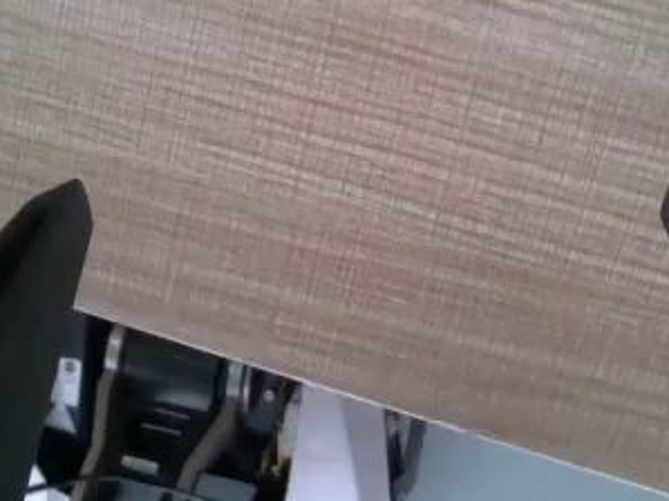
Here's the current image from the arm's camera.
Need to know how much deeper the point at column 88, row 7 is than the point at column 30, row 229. About 13.5 cm.
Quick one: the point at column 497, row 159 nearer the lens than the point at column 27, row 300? No.
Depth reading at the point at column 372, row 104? About 22.9 cm.
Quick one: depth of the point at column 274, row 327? About 24.8 cm.
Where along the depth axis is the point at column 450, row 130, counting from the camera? About 22.7 cm.
